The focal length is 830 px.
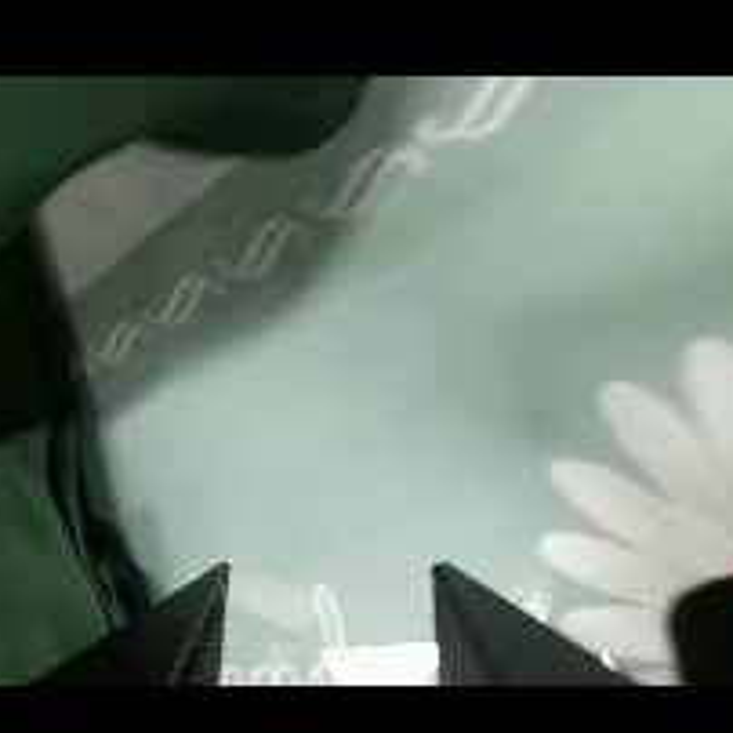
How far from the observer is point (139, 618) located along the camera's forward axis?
0.502 feet

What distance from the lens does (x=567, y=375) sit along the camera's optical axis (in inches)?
6.90

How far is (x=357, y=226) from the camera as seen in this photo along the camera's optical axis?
0.620 feet

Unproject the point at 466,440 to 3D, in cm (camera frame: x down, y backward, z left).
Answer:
(1.7, -19.5, -2.3)

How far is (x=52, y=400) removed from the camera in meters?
0.282

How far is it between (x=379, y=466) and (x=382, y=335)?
0.121ft

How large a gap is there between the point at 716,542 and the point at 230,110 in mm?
139

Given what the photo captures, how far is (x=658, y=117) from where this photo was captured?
14.8cm

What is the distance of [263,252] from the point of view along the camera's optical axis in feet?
0.672

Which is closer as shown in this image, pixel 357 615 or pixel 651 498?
pixel 651 498

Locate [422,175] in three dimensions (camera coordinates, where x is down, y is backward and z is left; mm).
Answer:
(-39, -177, -12)

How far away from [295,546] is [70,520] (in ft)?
0.349

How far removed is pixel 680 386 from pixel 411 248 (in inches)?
2.45

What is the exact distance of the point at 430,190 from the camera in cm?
17.7

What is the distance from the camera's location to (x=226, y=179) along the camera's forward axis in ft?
0.671

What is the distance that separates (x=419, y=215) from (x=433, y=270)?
1.2cm

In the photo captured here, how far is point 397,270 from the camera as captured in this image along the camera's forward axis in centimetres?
18.8

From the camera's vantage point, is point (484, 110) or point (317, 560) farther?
point (317, 560)

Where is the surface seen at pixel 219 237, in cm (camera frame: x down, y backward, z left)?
(-3.3, -21.2, 3.7)

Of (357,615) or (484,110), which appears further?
(357,615)
